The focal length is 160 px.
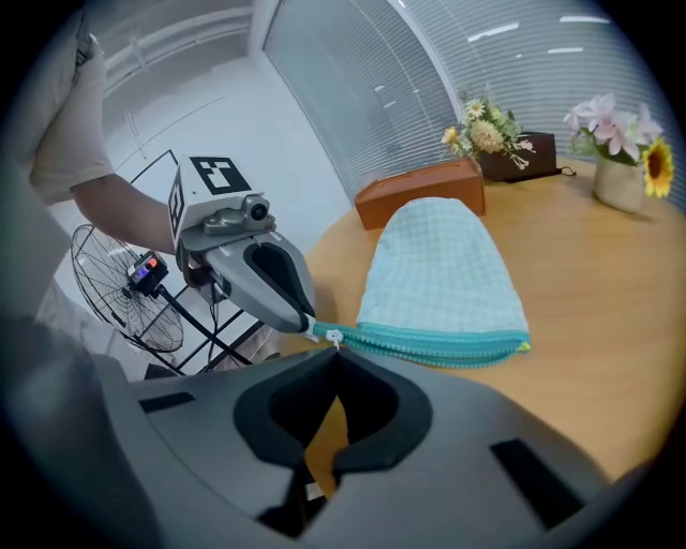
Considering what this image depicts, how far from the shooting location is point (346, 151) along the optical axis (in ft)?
3.738

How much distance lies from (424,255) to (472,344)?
0.099 meters

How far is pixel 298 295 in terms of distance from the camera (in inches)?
5.56

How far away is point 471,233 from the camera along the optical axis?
14.5cm

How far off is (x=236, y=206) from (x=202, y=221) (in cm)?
3.6

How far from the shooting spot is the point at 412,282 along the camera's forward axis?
158 mm

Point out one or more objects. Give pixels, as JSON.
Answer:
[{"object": "dark box", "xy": [516, 150]}, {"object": "zipper", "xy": [438, 344]}]

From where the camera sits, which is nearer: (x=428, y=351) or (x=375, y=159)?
(x=428, y=351)

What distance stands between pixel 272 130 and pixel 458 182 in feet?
5.706

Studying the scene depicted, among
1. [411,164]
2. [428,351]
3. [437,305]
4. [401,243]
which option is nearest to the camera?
[428,351]

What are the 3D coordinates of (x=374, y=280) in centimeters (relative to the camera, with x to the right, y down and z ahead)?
(3.8, 1.1, 18.5)

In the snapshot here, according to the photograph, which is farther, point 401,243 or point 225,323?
point 225,323

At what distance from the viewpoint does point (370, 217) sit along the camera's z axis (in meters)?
0.344

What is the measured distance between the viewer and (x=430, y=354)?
4.27 inches

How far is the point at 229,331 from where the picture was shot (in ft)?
4.614

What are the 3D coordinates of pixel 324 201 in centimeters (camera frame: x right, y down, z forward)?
(-18.1, -71.7, 157.7)

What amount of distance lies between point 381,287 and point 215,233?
172mm

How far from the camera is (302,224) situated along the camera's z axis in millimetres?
1553
